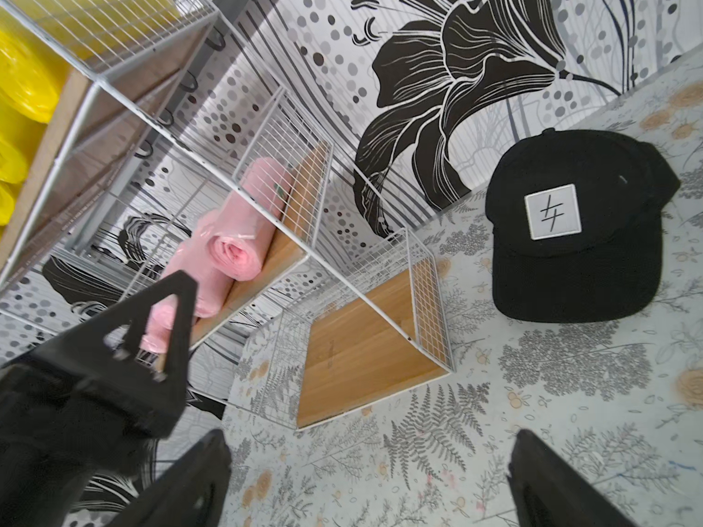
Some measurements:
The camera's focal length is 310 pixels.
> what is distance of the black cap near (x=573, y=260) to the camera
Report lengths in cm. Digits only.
32.6
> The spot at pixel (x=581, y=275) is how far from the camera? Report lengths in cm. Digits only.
31.5
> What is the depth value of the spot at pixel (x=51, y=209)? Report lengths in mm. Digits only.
285
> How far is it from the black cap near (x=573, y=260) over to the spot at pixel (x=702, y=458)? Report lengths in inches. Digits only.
7.1
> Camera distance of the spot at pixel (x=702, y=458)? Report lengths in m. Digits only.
0.211
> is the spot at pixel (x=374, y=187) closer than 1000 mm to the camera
Yes.
